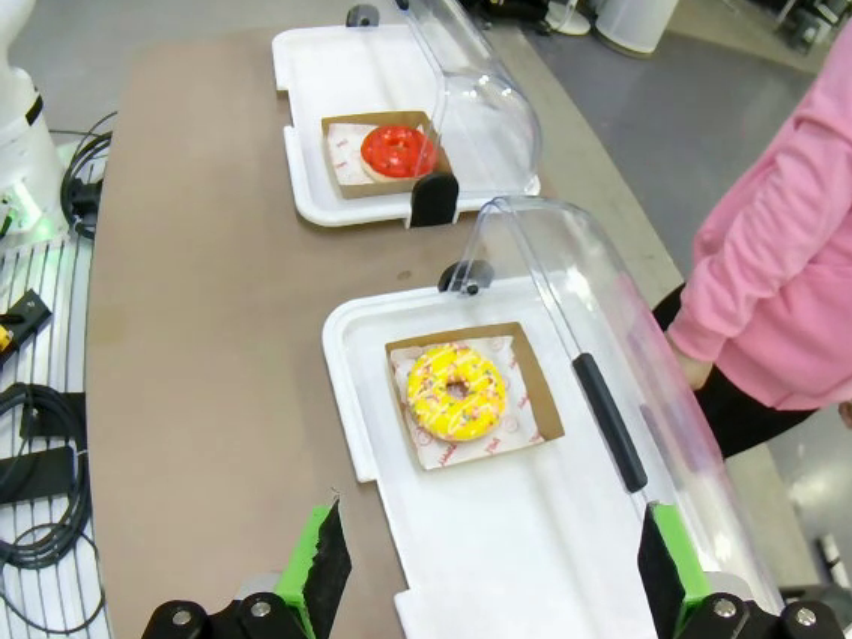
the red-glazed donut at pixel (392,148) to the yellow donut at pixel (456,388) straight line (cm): 33.1
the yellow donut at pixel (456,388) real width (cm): 9.0
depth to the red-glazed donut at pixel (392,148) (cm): 63.0
